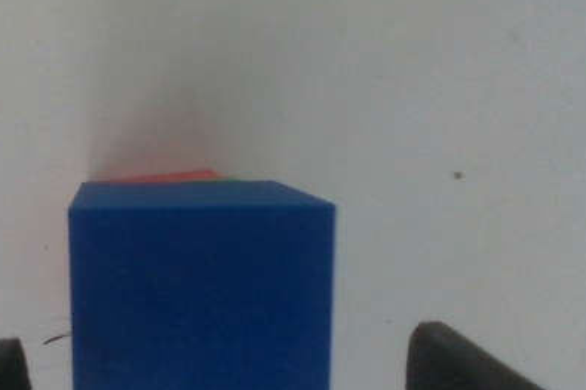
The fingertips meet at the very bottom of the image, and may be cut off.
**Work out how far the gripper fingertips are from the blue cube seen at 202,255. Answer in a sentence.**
Right now, the blue cube seen at 202,255 is 5.1 centimeters from the gripper tips.

